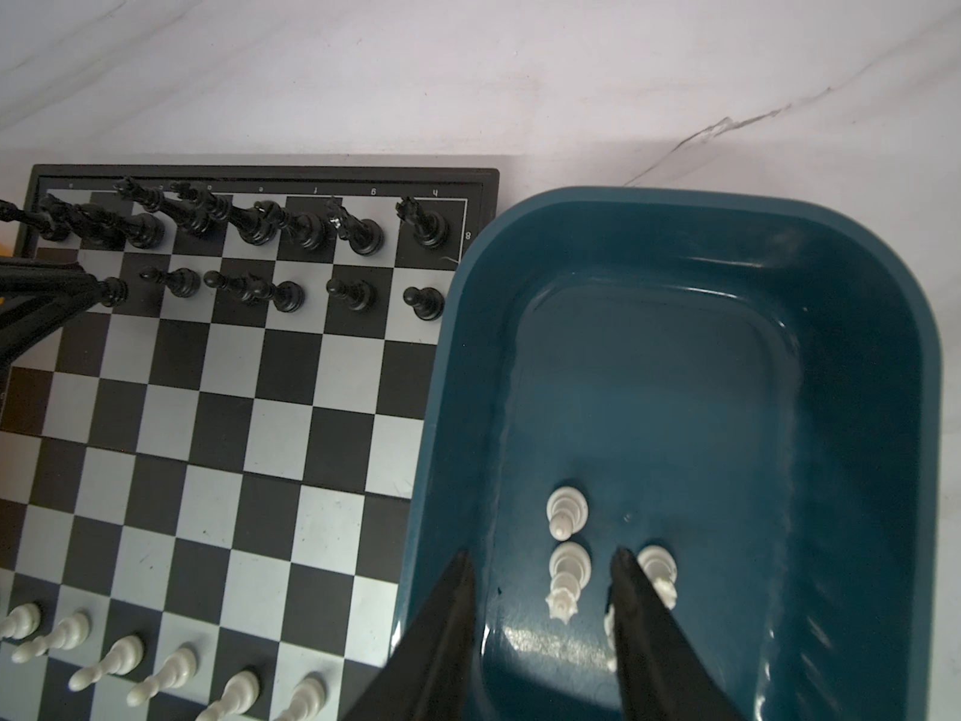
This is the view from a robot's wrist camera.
Prompt: Which way does the dark blue plastic tray at (851, 437) have to go in the picture to reach the tiny black pawn? Up or down?
Response: Up

Prompt: is the board at (151, 574) too far away for the fingertips if they can only reach 21 inches? (Y/N)
Response: N

Prompt: Gripper needs to line up with the dark blue plastic tray at (851, 437). Right or left?
Response: Right

